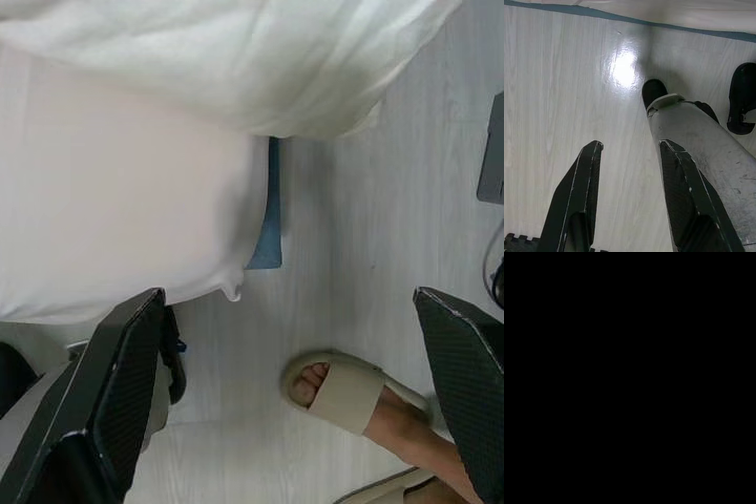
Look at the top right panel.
[request] Which is more close to camera, pixel x=523, y=173 or pixel x=513, y=16? Reply in plain English.
[reply] Closer: pixel x=513, y=16
[request] Tell me the distance between the camera and the floor at x=624, y=71. (Unit: mm) Reply in plain English.
[reply] 611 millimeters.
[request] Straight-line distance, pixel x=740, y=56 to the floor at x=624, y=71 in mm? Reply in plain English.
[reply] It's about 314 millimeters.
[request] Tell me the distance between the camera and pixel x=514, y=223. (Unit: mm) Reply in plain English.
[reply] Somewhere near 790 millimeters.
[request] For this image, determine the depth of pixel x=553, y=64. (Unit: mm) Reply in plain English.
[reply] Close to 614 millimeters.
[request] What's the camera's distance to pixel x=695, y=76 in mm? Reply in plain English.
[reply] It's about 609 millimeters away.
[request] Guess how far pixel x=583, y=41 is from the lens. (Unit: mm) Reply in plain English.
[reply] About 591 millimeters.
[request] How far off is pixel x=740, y=56 from whoever took this picture in mm? Reply in plain English.
[reply] 593 millimeters, roughly.
